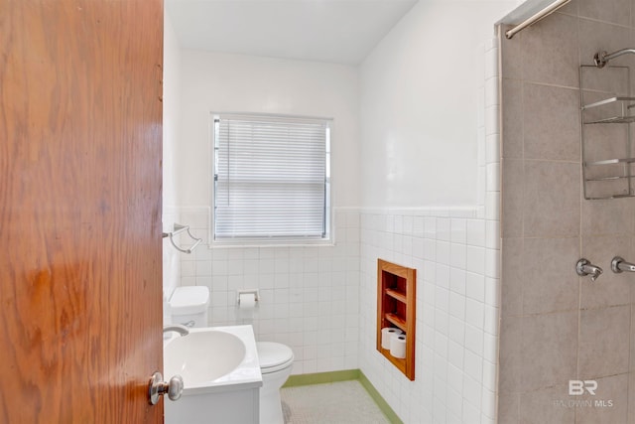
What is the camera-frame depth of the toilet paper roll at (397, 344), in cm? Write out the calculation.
Opposite edges: (399, 334), (399, 359)
Physical span across the line of sight ≈ 14.8 cm
Span in pixels = 359 - 334 = 25 px
Focal length ≈ 340 px
Distance = focal length * physical span / span in pixels = 340 * 14.8 / 25 = 201.3 cm
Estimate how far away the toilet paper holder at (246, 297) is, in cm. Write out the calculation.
Opposite edges: (237, 298), (259, 298)
Physical span across the line of sight ≈ 16.3 cm
Span in pixels = 259 - 237 = 22 px
Distance = focal length * physical span / span in pixels = 340 * 16.3 / 22 = 251.9 cm
